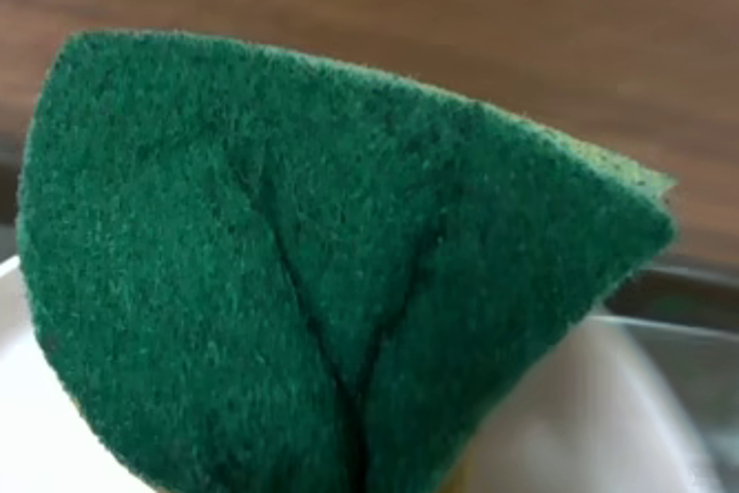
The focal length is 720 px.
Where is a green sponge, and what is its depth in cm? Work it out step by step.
Position in the image: (321, 242)
Endpoints: (106, 444), (417, 84)
Apparent size = sqrt((417 - 106)^2 + (444 - 84)^2) = 476 px
Physical size ≈ 5.2 cm
Depth = focal length * physical size / apparent size = 720 * 5.2 / 476 = 7.9 cm
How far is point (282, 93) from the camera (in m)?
0.079
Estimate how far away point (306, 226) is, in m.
0.079
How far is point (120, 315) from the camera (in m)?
0.079
